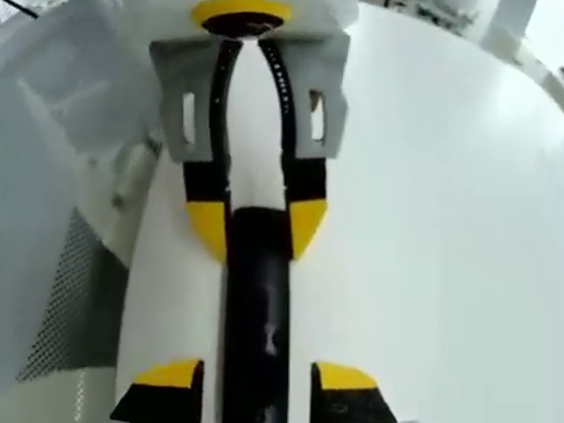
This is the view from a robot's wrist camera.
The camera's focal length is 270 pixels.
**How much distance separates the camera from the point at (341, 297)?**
Estimated at 17.0 centimetres.

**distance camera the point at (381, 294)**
The camera is 17.3 centimetres from the point at (381, 294).

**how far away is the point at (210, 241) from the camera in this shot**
I'd estimate 16.0 centimetres.

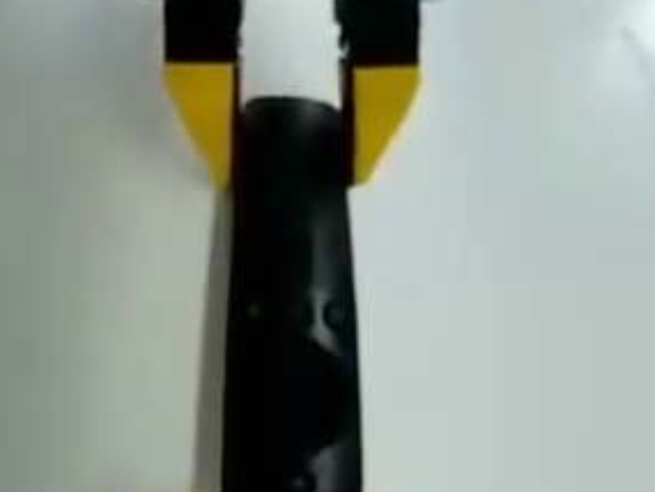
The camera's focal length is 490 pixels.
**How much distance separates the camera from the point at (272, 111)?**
Estimated at 16.1 centimetres.

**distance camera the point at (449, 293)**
The camera is 18.1 centimetres from the point at (449, 293).

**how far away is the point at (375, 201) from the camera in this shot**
I'd estimate 18.9 centimetres.

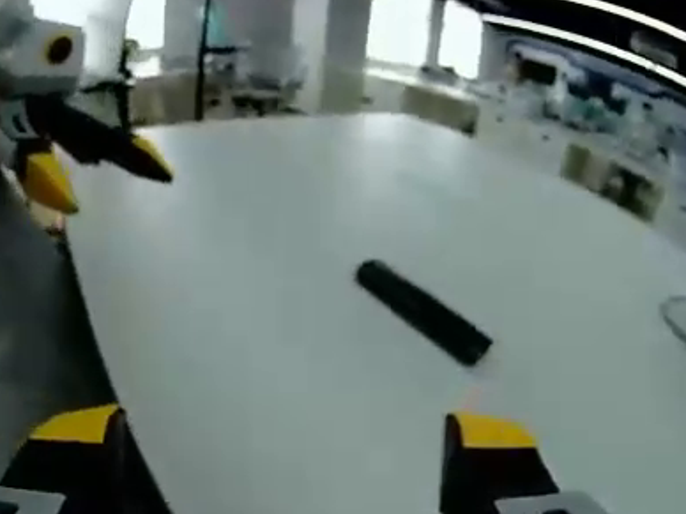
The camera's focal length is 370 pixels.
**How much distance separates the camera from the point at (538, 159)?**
Estimated at 249.5 centimetres.

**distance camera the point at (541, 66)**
The camera is 380.9 centimetres from the point at (541, 66).

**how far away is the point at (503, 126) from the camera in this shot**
I'd estimate 259.5 centimetres.

